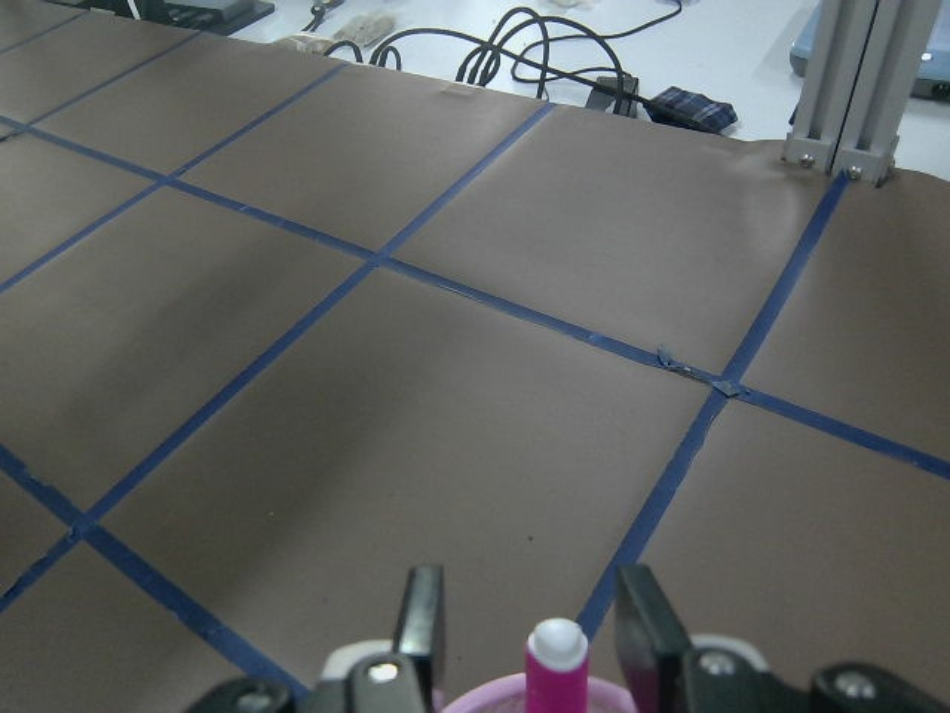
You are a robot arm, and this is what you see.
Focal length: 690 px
My fingers reach the pen at column 555, row 660 once I move 0.3 inches right, 0.5 inches down and 0.0 inches forward.
